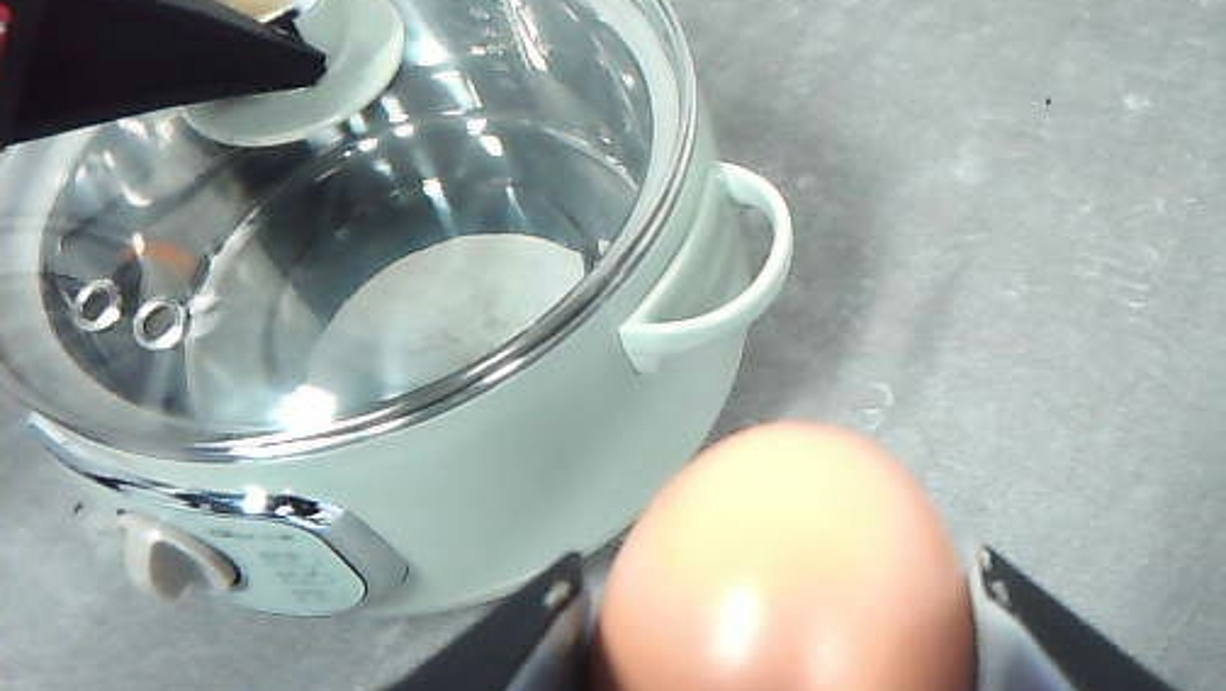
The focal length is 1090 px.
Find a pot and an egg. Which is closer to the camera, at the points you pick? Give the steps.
Pot: at (387, 329), depth ≈ 44.1 cm
Egg: at (784, 645), depth ≈ 10.2 cm
Compare the depths: 10.2 < 44.1
Answer: egg
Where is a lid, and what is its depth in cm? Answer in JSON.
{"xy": [200, 298], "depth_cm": 43.2}
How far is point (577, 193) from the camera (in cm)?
44.8
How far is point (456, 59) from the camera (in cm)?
42.4
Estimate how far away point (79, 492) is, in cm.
45.0
